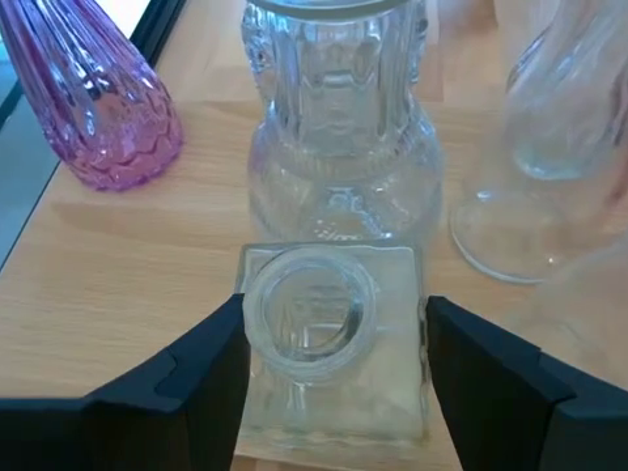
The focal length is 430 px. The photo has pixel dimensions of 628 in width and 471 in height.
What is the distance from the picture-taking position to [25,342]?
0.620 feet

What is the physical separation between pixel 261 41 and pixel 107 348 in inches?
5.71

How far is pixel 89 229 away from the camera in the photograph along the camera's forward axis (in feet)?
0.723

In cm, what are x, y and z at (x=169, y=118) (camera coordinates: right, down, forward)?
(-8.1, -6.6, 23.5)

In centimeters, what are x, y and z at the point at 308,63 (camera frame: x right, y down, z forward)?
(-0.2, -5.8, 14.4)

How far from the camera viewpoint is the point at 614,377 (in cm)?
16.8

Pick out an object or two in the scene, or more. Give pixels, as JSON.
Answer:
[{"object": "square clear vase", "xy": [325, 332]}]

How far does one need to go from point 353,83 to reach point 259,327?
94 mm

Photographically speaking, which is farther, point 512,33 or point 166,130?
point 512,33

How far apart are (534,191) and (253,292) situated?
171mm

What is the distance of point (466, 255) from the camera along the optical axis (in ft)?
0.653

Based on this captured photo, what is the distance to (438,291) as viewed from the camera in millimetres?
191

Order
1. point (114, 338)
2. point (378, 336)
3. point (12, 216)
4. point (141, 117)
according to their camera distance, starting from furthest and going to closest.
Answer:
point (12, 216) → point (141, 117) → point (114, 338) → point (378, 336)

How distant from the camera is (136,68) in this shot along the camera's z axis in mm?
208

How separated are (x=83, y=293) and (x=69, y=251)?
1.08 inches

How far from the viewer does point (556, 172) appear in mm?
220

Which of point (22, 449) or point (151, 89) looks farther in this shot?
point (151, 89)

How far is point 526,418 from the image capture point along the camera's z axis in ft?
0.218
